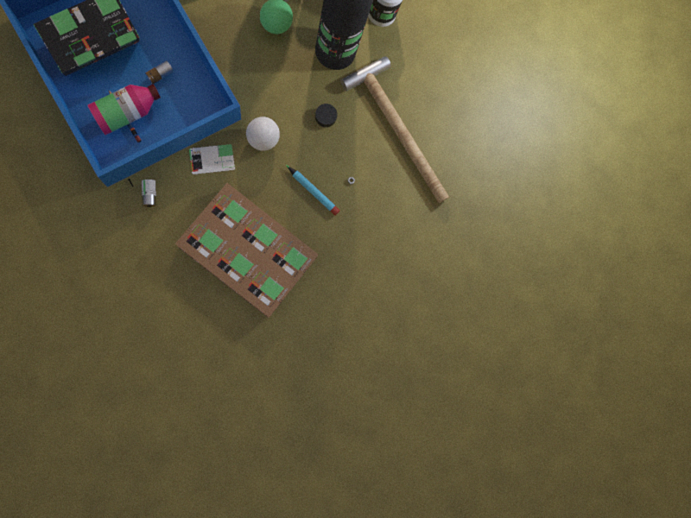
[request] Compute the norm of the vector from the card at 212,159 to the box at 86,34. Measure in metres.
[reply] approximately 0.33 m
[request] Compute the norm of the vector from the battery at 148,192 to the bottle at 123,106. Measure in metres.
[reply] approximately 0.17 m
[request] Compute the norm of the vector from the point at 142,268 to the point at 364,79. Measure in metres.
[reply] approximately 0.60 m
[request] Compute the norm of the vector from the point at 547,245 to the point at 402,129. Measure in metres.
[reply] approximately 0.40 m
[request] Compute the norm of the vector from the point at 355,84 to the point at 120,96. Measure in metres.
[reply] approximately 0.47 m
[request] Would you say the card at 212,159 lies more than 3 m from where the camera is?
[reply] nope
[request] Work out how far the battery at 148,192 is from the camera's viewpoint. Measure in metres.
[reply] approximately 1.26 m
